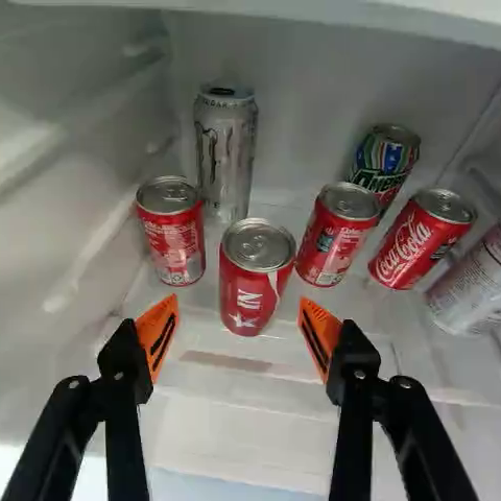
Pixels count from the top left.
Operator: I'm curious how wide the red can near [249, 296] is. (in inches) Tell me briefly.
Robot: For the red can near [249, 296], the width is 2.0 inches.
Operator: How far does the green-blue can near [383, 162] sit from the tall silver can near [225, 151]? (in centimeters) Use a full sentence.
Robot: distance from the tall silver can near [225, 151] to the green-blue can near [383, 162] is roughly 17.6 centimeters
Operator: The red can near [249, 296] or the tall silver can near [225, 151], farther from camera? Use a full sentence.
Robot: When the red can near [249, 296] and the tall silver can near [225, 151] are compared by camera distance, the farther is the tall silver can.
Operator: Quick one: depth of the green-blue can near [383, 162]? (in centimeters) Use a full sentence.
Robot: From the lens, the green-blue can near [383, 162] is about 27.6 centimeters away.
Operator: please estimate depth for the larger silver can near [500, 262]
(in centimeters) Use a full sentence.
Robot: The larger silver can near [500, 262] lies at roughly 19.2 centimeters from the camera.
